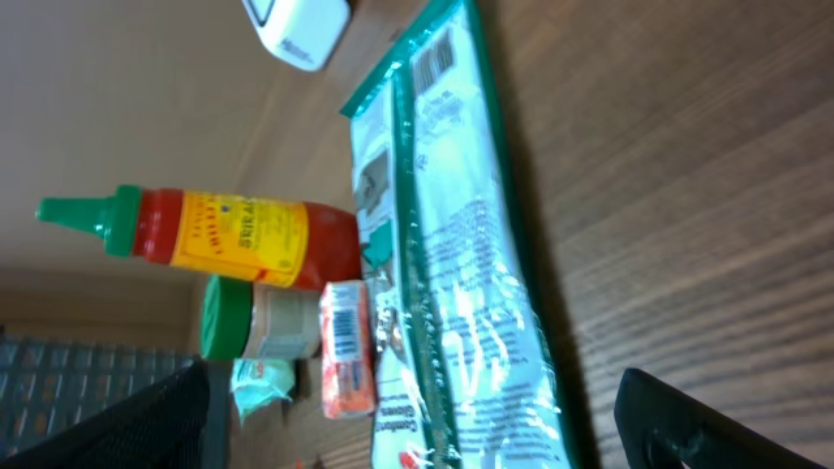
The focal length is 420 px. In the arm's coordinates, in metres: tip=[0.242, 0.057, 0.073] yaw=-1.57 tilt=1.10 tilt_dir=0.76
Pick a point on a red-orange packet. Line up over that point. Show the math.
Red-orange packet: pixel (348, 388)
Going straight down, the gripper lands at: (614, 377)
Error right in the image ≈ -0.131 m
Error up in the image ≈ -0.012 m
Image right, in the arm's axes = (cos(yaw), sin(yaw)) = (cos(-1.57), sin(-1.57)) = (0.001, -1.000)
Image up, in the arm's axes = (-sin(yaw), cos(yaw)) = (1.000, 0.001)
Move = error right × image right + error up × image up = -0.131 × (0.001, -1.000) + (-0.012) × (1.000, 0.001) = (-0.012, 0.131) m
Target = tip + move = (0.242, 0.057) + (-0.012, 0.131) = (0.230, 0.188) m
Distance to move = √((-0.012)² + 0.131²) = 0.132 m
Lined up before moving (within 0.02 m)? 0.132 ≥ 0.02, so no
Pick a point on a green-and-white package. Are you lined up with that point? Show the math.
Green-and-white package: pixel (471, 412)
Going straight down, the gripper lands at: (614, 377)
Error right in the image ≈ -0.056 m
Error up in the image ≈ -0.017 m
Image right, in the arm's axes = (cos(yaw), sin(yaw)) = (cos(-1.57), sin(-1.57)) = (0.001, -1.000)
Image up, in the arm's axes = (-sin(yaw), cos(yaw)) = (1.000, 0.001)
Move = error right × image right + error up × image up = -0.056 × (0.001, -1.000) + (-0.017) × (1.000, 0.001) = (-0.017, 0.056) m
Target = tip + move = (0.242, 0.057) + (-0.017, 0.056) = (0.225, 0.113) m
Distance to move = √((-0.017)² + 0.056²) = 0.059 m
Lined up (within 0.02 m)? 0.059 ≥ 0.02, so no
